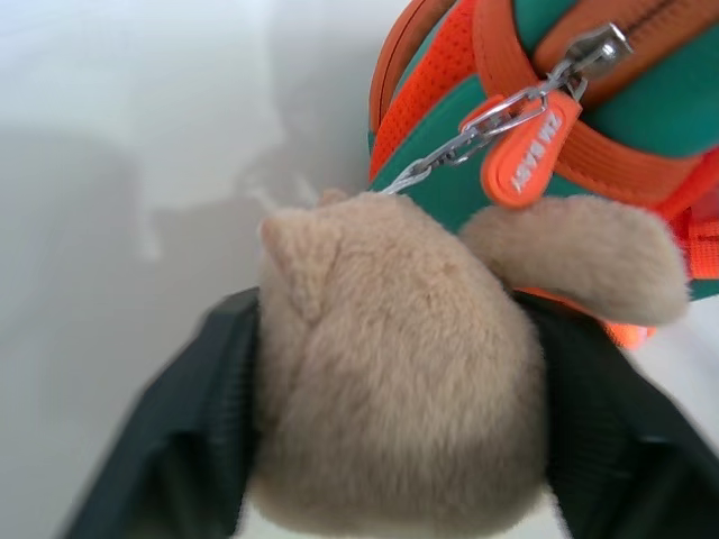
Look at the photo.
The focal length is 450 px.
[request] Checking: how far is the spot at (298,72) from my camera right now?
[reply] roughly 19.4cm
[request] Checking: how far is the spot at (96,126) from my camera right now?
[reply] roughly 15.9cm
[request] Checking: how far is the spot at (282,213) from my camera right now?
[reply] roughly 7.9cm
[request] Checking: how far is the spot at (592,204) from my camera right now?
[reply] roughly 7.5cm
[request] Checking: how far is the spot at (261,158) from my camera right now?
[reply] roughly 17.5cm
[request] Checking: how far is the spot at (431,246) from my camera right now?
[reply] roughly 7.7cm
